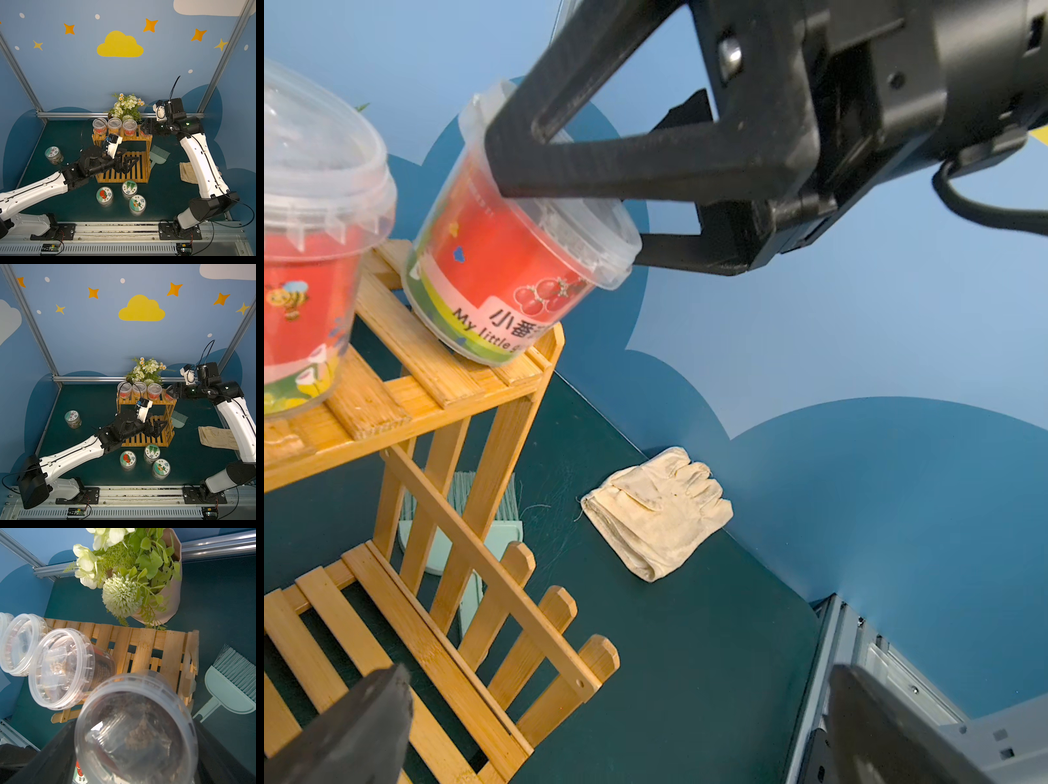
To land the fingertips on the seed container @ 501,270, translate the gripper 1 in to the left, 3 in up and 3 in forward.
